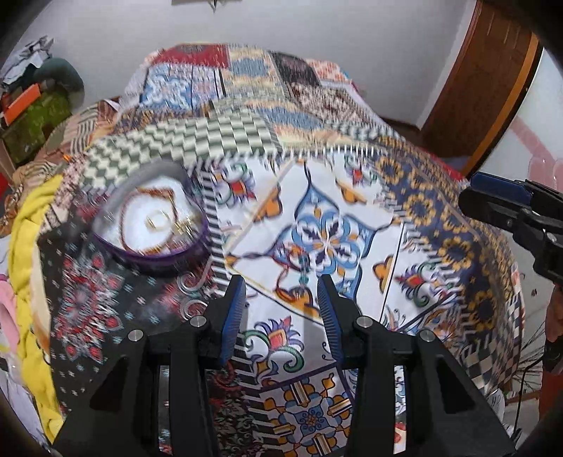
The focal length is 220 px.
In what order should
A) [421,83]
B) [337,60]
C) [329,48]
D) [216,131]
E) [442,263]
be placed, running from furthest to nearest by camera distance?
[421,83]
[337,60]
[329,48]
[216,131]
[442,263]

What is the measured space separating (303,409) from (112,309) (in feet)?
0.52

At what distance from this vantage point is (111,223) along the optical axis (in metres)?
0.13

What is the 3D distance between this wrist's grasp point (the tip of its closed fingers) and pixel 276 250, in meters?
0.06

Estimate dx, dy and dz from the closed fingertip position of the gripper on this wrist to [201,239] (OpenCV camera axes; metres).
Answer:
(-0.060, -0.025, 0.021)

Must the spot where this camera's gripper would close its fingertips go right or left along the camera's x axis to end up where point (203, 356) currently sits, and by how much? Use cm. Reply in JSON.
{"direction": "left", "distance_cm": 2.7}

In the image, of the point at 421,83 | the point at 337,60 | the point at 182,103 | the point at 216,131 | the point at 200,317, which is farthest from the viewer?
the point at 421,83

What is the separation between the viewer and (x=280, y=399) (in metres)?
0.11

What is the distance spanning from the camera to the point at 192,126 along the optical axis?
0.24m

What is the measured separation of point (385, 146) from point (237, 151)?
24.3cm

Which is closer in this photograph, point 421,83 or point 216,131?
point 216,131

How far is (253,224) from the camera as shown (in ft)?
0.63

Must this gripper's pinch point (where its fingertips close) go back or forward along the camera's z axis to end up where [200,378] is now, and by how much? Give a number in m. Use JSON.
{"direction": "back", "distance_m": 0.082}

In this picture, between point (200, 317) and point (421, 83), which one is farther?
point (421, 83)

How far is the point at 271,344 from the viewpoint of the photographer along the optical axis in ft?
0.45

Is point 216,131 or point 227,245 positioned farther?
point 216,131

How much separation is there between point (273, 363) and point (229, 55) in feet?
2.52

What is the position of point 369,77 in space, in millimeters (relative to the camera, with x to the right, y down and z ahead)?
(702, -1196, 1334)

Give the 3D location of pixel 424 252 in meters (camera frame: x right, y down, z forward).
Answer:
(0.145, 0.026, 0.187)

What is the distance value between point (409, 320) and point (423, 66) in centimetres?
215.9

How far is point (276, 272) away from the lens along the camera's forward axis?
0.557 ft

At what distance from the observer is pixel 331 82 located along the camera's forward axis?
1.954 feet

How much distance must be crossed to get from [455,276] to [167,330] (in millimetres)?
248

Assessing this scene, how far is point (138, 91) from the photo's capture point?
14.20 inches

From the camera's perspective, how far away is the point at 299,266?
0.585ft

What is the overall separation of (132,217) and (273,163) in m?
0.14

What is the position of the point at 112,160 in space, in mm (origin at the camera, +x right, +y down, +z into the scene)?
(-204, -79, 192)
